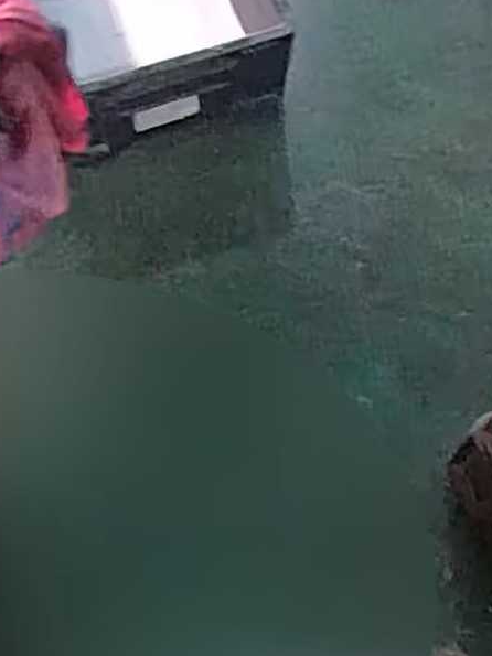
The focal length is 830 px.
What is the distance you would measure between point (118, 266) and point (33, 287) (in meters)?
0.084

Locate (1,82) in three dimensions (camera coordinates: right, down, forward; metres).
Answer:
(-0.126, -0.127, 0.416)

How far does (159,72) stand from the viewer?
2.383 feet

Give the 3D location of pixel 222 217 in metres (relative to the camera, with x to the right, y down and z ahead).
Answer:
(-0.023, -0.107, 0.794)

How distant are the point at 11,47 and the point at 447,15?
0.603m

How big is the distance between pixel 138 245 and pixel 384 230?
23.9 cm

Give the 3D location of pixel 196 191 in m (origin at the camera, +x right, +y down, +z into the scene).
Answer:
(-0.048, -0.134, 0.800)

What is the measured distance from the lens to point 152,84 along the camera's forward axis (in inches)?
28.83

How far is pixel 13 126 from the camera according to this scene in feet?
1.430

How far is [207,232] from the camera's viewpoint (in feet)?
2.599

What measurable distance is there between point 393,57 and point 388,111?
62 millimetres

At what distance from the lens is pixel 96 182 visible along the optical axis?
0.796 metres

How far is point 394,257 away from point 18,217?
42.7 centimetres

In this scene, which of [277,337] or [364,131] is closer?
[277,337]

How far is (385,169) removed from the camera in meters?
0.839

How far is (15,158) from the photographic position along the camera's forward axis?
444 mm

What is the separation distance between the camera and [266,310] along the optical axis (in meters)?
0.779

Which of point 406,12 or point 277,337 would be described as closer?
point 277,337

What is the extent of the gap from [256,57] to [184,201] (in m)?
0.149

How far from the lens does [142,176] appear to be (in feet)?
2.618

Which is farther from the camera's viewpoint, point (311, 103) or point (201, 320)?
point (311, 103)
